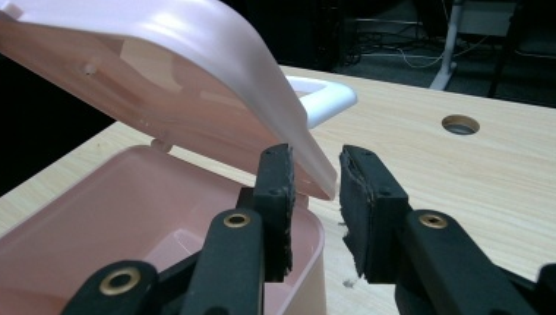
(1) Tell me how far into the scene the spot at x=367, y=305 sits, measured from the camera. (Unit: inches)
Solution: Around 11.2 inches
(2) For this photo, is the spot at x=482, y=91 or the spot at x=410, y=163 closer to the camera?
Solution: The spot at x=410, y=163
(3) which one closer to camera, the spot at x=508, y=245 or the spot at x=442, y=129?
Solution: The spot at x=508, y=245
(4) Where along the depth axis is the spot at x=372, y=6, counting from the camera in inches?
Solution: Around 83.9 inches
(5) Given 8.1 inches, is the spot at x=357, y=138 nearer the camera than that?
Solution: Nope
